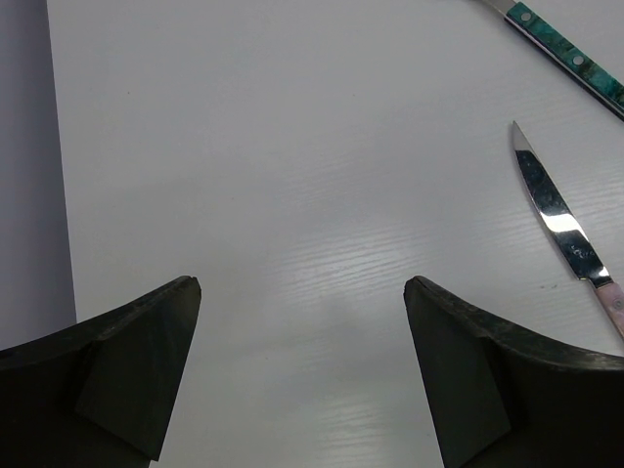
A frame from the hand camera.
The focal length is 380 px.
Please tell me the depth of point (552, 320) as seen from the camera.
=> approx. 9.4 in
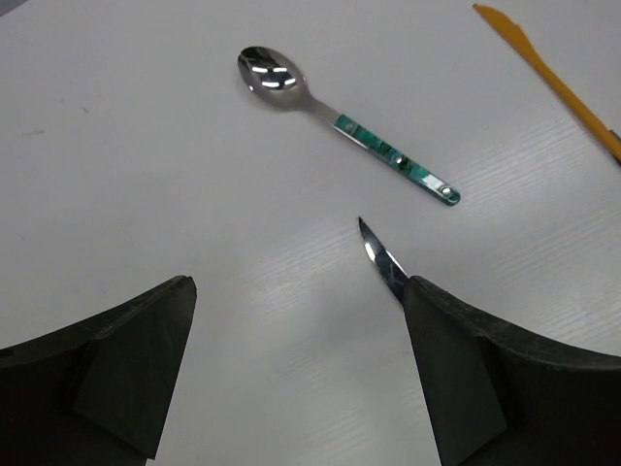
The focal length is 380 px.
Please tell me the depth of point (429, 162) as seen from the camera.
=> approx. 11.8 in
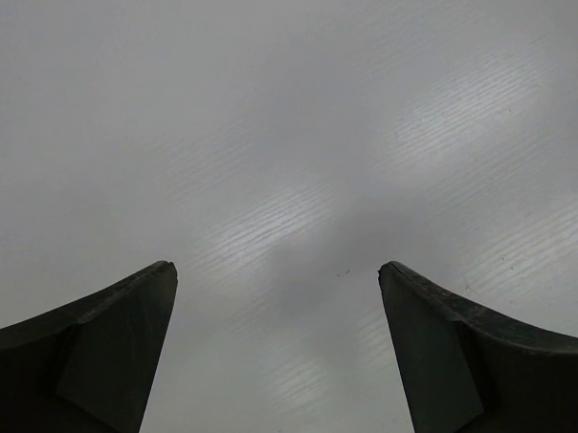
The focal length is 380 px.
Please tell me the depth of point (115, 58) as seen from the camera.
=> approx. 11.3 in
